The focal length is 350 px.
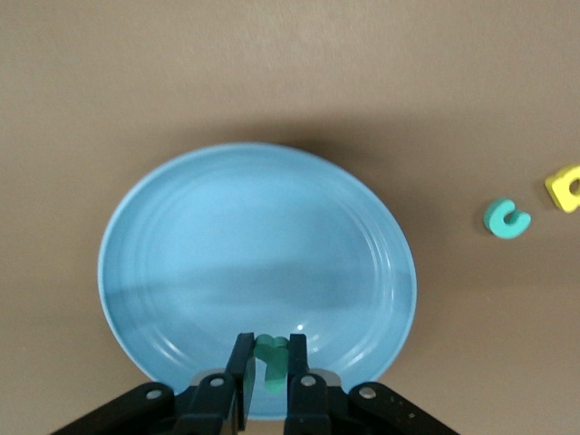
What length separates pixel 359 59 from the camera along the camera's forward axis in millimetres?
194

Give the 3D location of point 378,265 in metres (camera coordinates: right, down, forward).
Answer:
(0.055, 0.028, 0.224)

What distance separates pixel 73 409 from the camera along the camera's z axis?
0.287 metres

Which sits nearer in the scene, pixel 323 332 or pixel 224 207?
pixel 224 207

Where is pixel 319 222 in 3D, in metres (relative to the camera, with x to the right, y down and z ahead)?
(0.017, 0.001, 0.220)

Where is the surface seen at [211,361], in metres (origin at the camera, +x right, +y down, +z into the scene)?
(-0.059, 0.102, 0.256)

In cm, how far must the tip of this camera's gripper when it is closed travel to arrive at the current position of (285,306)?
8.0

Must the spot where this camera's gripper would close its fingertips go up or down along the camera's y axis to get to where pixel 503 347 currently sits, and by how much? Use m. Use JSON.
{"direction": "down", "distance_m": 0.032}

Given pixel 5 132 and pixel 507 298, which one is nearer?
pixel 5 132

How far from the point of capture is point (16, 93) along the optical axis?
204 millimetres

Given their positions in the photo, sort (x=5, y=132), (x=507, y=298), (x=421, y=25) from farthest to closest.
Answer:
(x=507, y=298) > (x=5, y=132) > (x=421, y=25)

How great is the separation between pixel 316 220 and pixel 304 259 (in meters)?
0.029

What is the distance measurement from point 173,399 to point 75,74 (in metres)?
0.187

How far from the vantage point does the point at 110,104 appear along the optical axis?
20.5cm

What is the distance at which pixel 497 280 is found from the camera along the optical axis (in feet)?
0.788

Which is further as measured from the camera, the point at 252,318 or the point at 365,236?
the point at 252,318

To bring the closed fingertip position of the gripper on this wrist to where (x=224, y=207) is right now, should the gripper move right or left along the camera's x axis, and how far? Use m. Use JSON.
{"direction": "left", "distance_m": 0.032}

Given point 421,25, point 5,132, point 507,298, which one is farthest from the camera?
point 507,298

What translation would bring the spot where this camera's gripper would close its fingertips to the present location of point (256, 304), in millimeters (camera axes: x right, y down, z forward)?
(-15, -4, 79)

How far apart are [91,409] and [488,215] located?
0.337 m

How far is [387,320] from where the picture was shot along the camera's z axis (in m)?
0.233

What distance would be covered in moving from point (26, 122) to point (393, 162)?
223mm

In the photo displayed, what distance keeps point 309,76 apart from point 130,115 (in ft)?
0.354

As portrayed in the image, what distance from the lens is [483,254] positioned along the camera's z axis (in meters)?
0.234

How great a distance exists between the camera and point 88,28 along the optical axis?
0.191 m

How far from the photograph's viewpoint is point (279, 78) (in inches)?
7.81

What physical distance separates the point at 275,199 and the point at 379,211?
6.2cm
